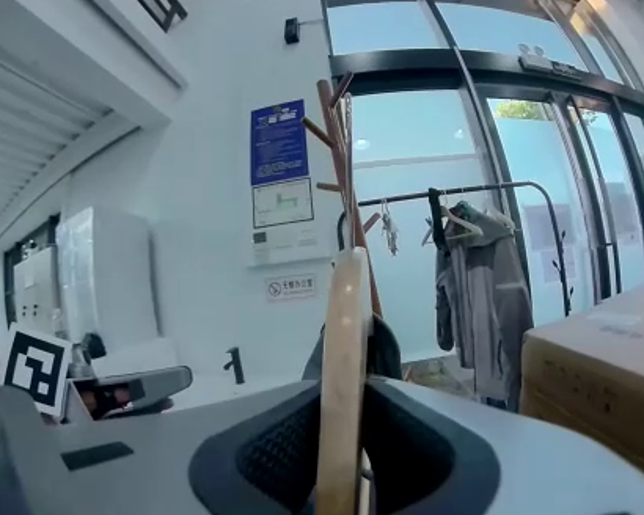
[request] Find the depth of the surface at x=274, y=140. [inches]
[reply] 44.7 in
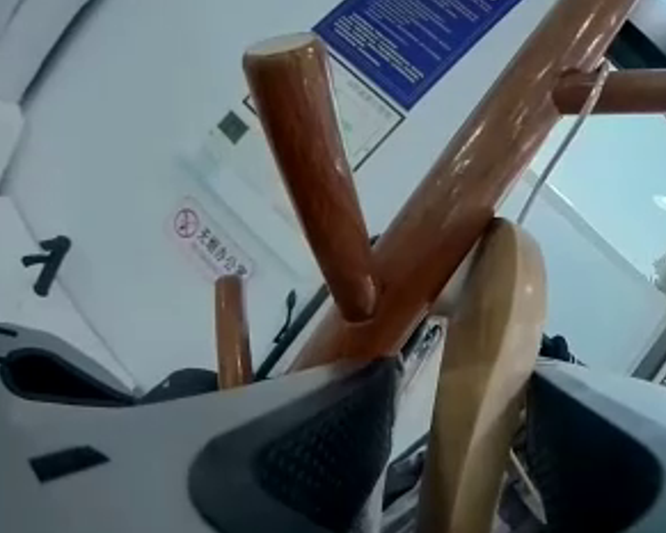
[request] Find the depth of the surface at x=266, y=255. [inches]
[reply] 30.6 in
